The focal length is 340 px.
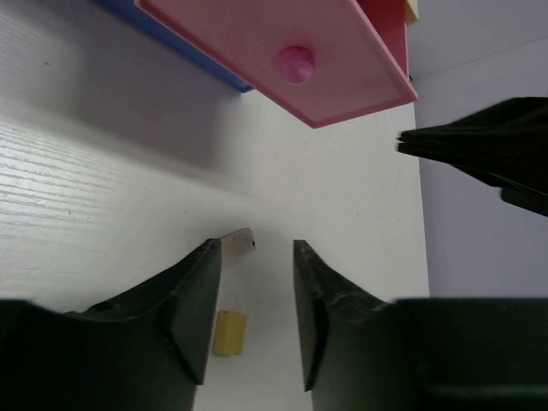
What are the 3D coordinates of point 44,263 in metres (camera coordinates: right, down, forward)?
(-0.120, 0.029, 0.178)

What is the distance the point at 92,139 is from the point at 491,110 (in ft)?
0.76

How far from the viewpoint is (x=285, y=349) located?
0.33 metres

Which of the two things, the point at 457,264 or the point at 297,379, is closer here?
the point at 297,379

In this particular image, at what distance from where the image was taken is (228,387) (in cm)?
26.8

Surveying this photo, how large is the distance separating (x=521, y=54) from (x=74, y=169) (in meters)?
0.98

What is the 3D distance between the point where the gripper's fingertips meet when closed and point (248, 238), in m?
0.14

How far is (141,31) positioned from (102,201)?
13.0 centimetres

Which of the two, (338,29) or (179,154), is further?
(179,154)

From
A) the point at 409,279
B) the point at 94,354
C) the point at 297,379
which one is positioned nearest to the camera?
the point at 94,354

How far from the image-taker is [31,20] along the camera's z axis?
186mm

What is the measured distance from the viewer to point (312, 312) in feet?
0.25

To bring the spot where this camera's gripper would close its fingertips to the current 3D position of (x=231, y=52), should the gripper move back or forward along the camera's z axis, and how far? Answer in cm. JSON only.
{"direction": "forward", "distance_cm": 3.0}

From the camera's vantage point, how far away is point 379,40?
6.43 inches

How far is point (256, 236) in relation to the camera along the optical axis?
0.31 meters

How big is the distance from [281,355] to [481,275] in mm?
619

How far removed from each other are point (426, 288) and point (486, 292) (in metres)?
0.12

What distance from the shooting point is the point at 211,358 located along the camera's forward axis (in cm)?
25.8

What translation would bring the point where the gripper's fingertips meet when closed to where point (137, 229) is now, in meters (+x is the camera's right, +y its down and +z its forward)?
(-0.081, -0.003, 0.072)

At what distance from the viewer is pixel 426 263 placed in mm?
775

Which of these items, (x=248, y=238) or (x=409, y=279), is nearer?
(x=248, y=238)

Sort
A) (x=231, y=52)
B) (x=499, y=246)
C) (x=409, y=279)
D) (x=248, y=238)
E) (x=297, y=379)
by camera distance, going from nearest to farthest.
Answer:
(x=231, y=52), (x=248, y=238), (x=297, y=379), (x=409, y=279), (x=499, y=246)

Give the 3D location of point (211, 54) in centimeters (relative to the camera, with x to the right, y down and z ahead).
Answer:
(-3.1, -8.4, 18.1)

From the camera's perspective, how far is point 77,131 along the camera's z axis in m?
0.20

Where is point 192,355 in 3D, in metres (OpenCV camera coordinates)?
(-0.022, 0.042, 0.096)

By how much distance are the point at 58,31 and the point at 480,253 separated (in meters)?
0.84

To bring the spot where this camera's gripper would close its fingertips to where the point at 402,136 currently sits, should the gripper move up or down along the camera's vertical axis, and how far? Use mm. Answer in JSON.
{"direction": "up", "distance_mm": 54}
